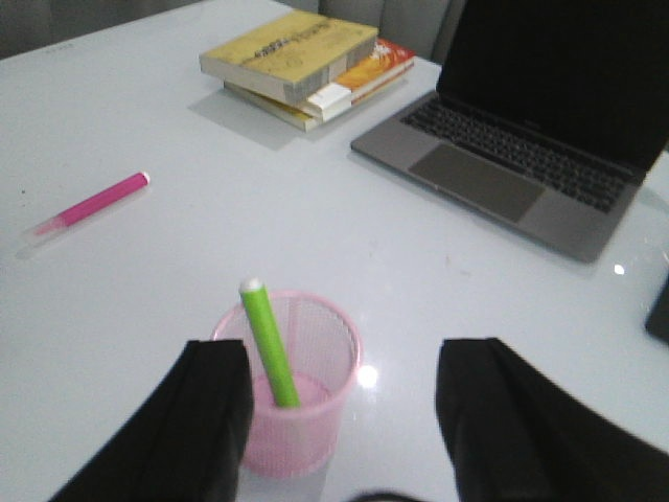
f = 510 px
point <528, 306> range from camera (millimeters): 468
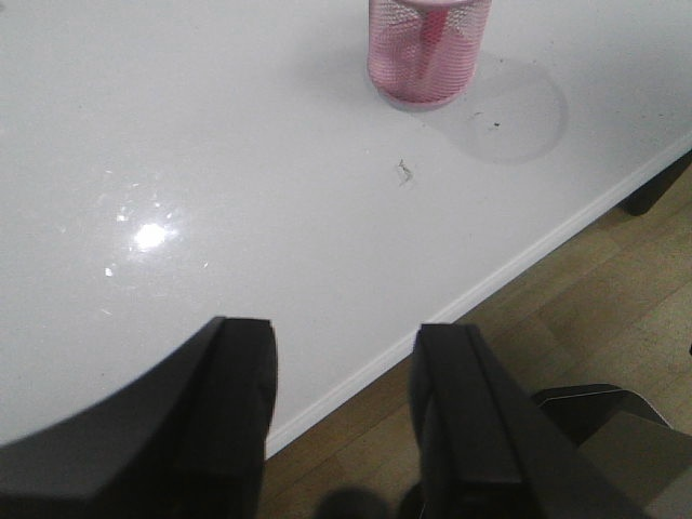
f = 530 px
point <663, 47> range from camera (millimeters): 400
